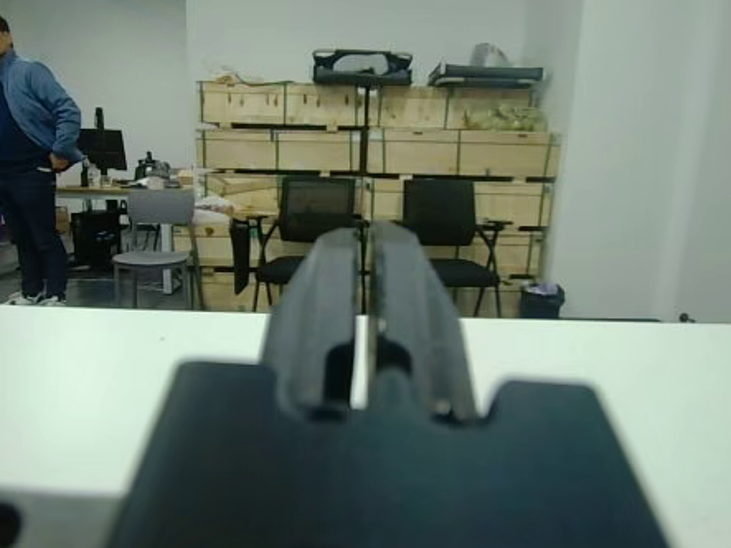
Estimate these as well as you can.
Are the camera and the surface at (449,80) separated by more than 6.3 feet? True or false?
True.
Distance, the surface at (492,203) to the surface at (487,88)? Give it in feet. No need to be exact.
2 feet.
At which pixel can you see a person, and how far away, in feet? Write 'absent' for anything that's not in the picture.
(22,131), 8 feet
